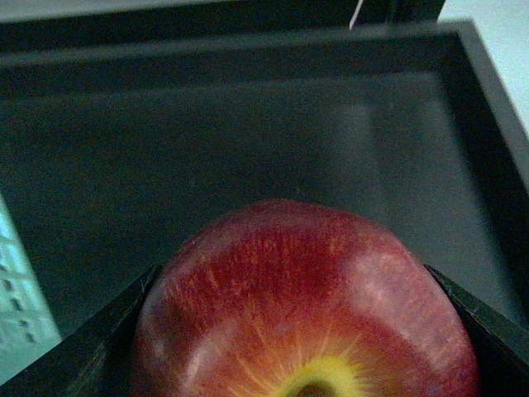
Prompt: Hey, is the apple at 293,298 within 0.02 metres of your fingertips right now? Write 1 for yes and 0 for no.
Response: 0

